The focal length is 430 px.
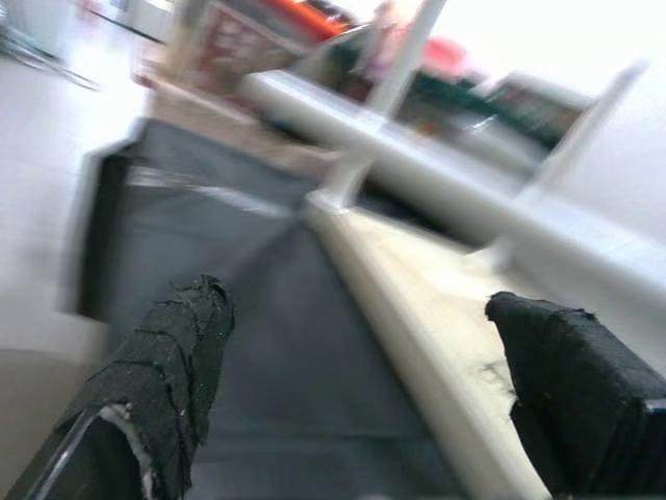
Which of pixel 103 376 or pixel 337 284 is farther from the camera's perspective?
pixel 337 284

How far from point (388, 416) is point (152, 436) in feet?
0.88

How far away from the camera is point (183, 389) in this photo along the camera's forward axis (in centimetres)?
7.0

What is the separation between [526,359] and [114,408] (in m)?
0.08

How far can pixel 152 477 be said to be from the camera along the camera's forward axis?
6.4 centimetres

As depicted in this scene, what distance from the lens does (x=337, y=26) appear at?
3.153 feet

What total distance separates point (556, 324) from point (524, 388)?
1.8cm

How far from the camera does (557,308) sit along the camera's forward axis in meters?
0.08

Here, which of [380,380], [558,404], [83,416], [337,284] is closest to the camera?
[83,416]

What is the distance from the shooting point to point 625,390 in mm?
63

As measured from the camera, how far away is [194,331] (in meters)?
0.08

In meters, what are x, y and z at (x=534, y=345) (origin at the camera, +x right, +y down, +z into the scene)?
(0.040, 0.019, 0.086)

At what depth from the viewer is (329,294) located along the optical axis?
0.42 meters

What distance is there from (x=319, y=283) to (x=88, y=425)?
37.0 centimetres

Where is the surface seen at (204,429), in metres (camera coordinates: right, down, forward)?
(-0.024, 0.032, 0.076)

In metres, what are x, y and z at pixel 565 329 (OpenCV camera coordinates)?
(0.042, 0.015, 0.078)

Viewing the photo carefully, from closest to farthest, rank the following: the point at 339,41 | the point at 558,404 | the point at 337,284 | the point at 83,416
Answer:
the point at 83,416, the point at 558,404, the point at 337,284, the point at 339,41

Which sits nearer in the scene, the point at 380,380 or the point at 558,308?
the point at 558,308

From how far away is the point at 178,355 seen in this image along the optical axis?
71 mm

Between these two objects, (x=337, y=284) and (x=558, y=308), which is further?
(x=337, y=284)

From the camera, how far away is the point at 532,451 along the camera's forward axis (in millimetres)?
85
